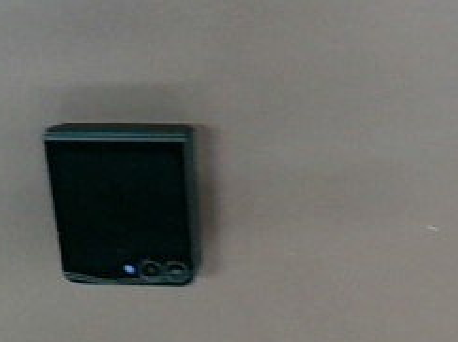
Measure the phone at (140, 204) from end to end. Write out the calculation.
Physical span ≈ 7.1 cm
Edge pixels: (53, 204), (195, 204)
Span in pixels = 195 - 53 = 142 px
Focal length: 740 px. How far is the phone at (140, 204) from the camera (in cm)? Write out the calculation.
Depth = focal length * physical span / span in pixels = 740 * 7.1 / 142 = 37.0 cm
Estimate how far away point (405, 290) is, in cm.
38.6
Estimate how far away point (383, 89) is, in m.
0.35
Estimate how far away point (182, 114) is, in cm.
36.4
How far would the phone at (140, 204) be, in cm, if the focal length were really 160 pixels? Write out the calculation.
Depth = focal length * physical span / span in pixels = 160 * 7.1 / 142 = 8.0 cm
